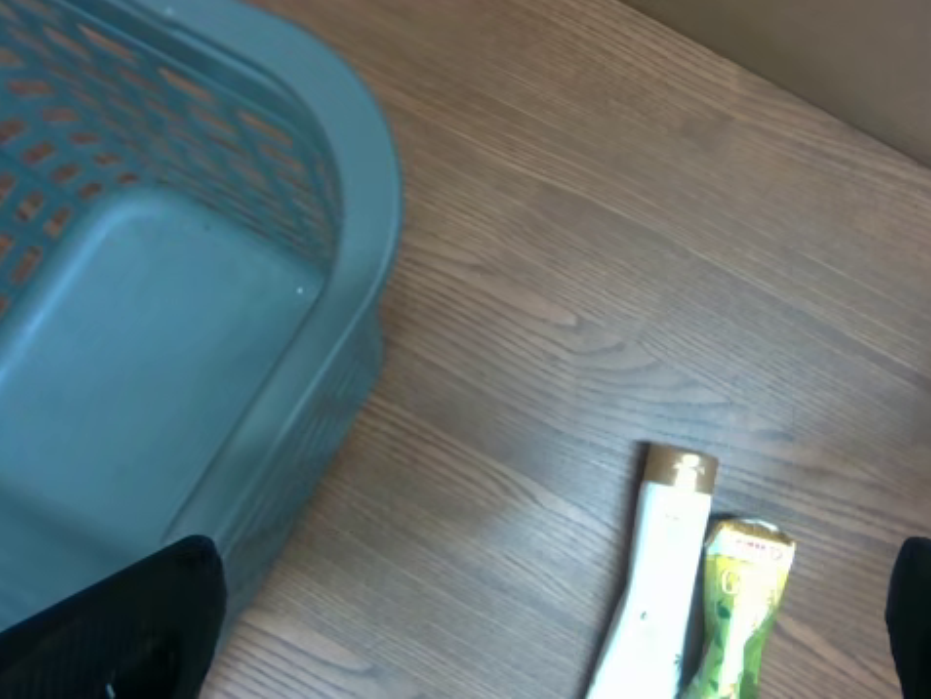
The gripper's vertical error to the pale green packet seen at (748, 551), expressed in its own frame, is 23 centimetres down.
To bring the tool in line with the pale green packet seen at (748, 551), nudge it right.
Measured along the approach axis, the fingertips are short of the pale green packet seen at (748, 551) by 25 centimetres.
